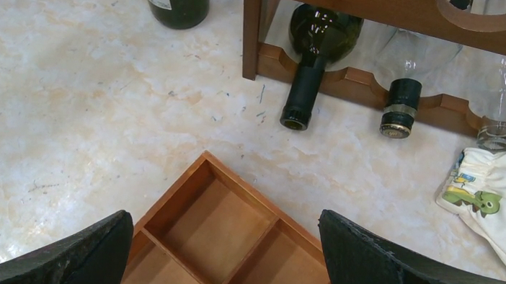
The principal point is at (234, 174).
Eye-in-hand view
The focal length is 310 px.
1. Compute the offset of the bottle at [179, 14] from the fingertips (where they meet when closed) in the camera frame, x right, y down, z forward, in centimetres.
(-5.8, -20.3, 20.4)
